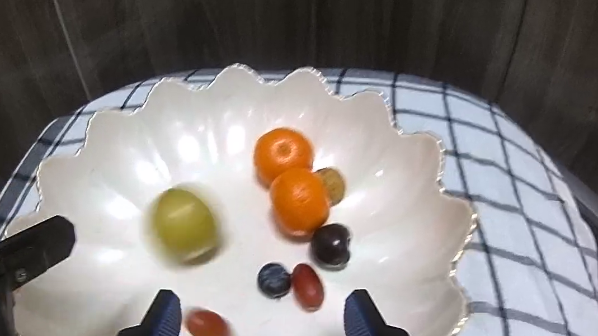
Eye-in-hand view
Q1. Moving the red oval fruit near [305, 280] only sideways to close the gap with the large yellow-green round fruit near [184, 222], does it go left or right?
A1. left

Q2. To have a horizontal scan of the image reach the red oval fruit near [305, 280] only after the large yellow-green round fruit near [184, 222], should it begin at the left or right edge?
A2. left

